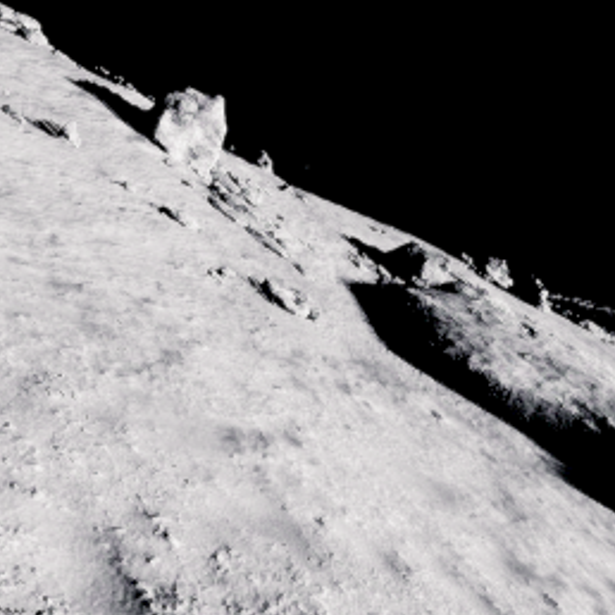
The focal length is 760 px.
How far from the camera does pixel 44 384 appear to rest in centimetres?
699

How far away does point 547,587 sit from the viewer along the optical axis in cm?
938

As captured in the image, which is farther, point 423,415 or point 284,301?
point 284,301

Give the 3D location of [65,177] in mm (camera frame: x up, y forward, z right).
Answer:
(3220, 18158, -5903)

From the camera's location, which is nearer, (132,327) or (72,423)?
(72,423)

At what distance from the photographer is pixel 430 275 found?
125 feet

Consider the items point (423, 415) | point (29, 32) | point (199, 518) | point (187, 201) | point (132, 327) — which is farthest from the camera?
point (29, 32)

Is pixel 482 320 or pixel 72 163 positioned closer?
pixel 72 163

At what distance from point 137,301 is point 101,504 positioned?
703cm

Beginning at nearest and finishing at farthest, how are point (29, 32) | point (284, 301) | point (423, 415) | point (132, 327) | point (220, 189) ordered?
1. point (132, 327)
2. point (423, 415)
3. point (284, 301)
4. point (220, 189)
5. point (29, 32)

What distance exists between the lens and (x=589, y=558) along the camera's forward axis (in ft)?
40.0

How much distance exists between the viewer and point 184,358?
408 inches

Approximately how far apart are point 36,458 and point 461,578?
439 centimetres

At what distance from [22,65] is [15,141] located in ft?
39.2

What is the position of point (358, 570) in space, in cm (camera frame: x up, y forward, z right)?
(-204, 675, 40)

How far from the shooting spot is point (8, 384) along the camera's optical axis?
6585 millimetres

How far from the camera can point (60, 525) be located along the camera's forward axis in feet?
16.4

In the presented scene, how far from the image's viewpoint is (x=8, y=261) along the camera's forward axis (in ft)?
34.6

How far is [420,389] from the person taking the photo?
1976cm

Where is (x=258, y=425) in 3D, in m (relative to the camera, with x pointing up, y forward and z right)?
(-1.26, 9.19, -0.57)

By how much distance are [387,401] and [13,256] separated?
798 cm

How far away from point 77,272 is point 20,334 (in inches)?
163

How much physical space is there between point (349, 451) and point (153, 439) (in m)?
3.83
